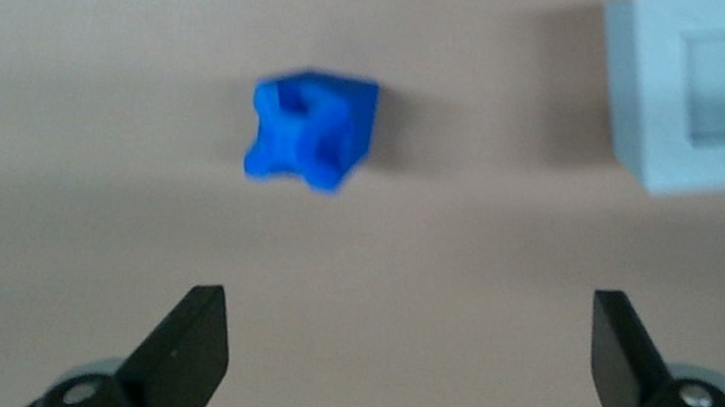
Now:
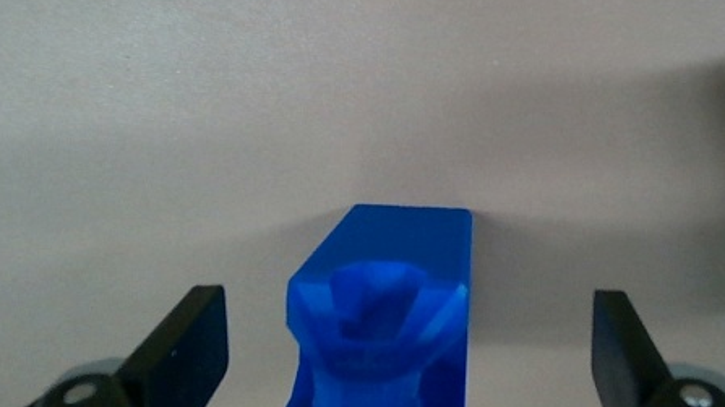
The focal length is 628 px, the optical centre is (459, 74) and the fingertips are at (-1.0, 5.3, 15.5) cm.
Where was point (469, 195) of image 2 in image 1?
[378, 71]
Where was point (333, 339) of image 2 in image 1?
[276, 112]
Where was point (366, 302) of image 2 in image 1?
[298, 102]
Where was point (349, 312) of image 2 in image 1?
[287, 105]
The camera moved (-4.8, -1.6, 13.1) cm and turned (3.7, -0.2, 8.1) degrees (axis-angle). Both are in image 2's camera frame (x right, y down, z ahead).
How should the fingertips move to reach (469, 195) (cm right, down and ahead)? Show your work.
Match in image 1: (378, 71)
Lens distortion: small
Corrected for the turn = (378, 71) rotated by (-3.7, 0.2, -8.1) degrees = (383, 123)
Disparity in x = 383 − 469 = -86 px
Pixels from centre = 383 − 459 = -76 px
Depth = (focal length × move right − pixels from centre × move ahead) ÷ disparity = (628 × (-4.8) − (-76) × 13.1) ÷ (-86) = (-3014.4 − (-995.6)) ÷ (-86) = -2018.8 ÷ (-86) = 23.5 cm
Right of the camera = (x − centre x) × depth ÷ focal length = (469 − 459) × 23.5 ÷ 628 = 0.4 cm
Down from the camera = (y − centre y) × depth ÷ focal length = (195 − 74) × 23.5 ÷ 628 = 4.5 cm
Offset = (right, down, depth) − fingertips = (0.4, 4.5, 23.5) − (-1.0, 5.3, 15.5) = (1.4, -0.8, 8.0) cm
Would the fingertips close on that exact spot? no
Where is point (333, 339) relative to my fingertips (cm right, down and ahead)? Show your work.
Match in image 1: (276, 112)
Lens distortion: small
Corrected for the turn = (276, 112) rotated by (-3.7, 0.2, -8.1) degrees = (287, 178)
Disparity in y = 178 − 339 = -161 px
Pixels from centre = 178 − 74 = 104 px
Depth = (focal length × move down − pixels from centre × move ahead) ÷ disparity = (628 × (-1.6) − 104 × 13.1) ÷ (-161) = (-1004.8 − 1362.4) ÷ (-161) = -2367.2 ÷ (-161) = 14.7 cm
Right of the camera = (x − centre x) × depth ÷ focal length = (333 − 459) × 14.7 ÷ 628 = -2.9 cm
Down from the camera = (y − centre y) × depth ÷ focal length = (339 − 74) × 14.7 ÷ 628 = 6.2 cm
Offset = (right, down, depth) − fingertips = (-2.9, 6.2, 14.7) − (-1.0, 5.3, 15.5) = (-1.9, 0.9, -0.8) cm
Would the fingertips close on that exact spot? maybe
